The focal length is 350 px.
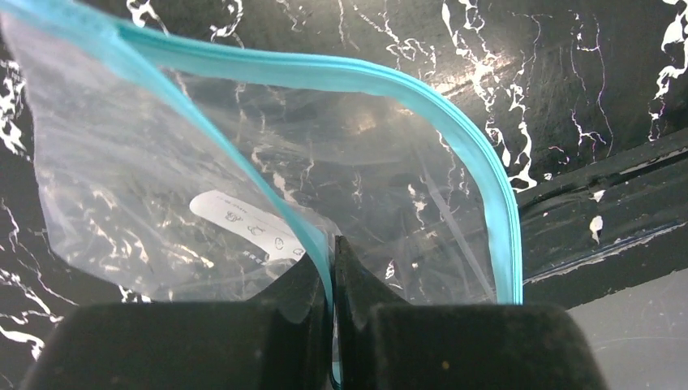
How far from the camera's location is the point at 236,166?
276 millimetres

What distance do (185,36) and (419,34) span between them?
0.159 m

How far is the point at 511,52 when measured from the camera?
24.9 cm

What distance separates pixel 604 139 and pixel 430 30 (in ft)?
0.560

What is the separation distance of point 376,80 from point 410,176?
0.080 meters

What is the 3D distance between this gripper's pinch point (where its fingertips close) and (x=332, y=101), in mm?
140

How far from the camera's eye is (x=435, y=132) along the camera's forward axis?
0.892 ft

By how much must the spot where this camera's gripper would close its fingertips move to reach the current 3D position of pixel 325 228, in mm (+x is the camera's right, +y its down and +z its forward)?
(-8, 8, 147)

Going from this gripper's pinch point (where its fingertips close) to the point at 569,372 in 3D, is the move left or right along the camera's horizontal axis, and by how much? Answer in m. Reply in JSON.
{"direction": "right", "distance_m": 0.022}

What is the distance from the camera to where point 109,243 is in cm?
29.6

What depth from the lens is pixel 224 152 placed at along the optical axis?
0.887 feet

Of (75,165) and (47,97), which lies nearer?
(47,97)

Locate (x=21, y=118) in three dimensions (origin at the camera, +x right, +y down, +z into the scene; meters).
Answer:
(-0.228, -0.058, 0.249)

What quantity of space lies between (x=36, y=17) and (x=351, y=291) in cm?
28.2

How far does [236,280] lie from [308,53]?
202 mm

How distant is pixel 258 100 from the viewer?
255mm

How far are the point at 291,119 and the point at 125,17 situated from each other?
0.125m

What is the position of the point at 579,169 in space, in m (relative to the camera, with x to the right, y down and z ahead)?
(0.202, -0.024, 0.290)

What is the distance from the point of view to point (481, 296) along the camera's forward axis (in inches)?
12.98

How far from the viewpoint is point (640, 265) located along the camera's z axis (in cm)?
33.2

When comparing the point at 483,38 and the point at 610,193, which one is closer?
the point at 483,38

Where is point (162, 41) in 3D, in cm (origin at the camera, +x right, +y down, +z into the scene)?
(-11.7, -10.5, 23.3)

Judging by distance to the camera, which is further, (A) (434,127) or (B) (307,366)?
(A) (434,127)

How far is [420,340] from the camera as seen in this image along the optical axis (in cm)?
3.0

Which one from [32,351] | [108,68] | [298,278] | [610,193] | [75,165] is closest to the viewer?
[298,278]

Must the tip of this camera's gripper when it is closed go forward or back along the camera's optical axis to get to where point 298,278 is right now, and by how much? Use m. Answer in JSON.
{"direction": "back", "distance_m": 0.057}

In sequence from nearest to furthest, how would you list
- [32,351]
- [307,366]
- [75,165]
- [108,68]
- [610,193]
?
[307,366]
[108,68]
[75,165]
[610,193]
[32,351]
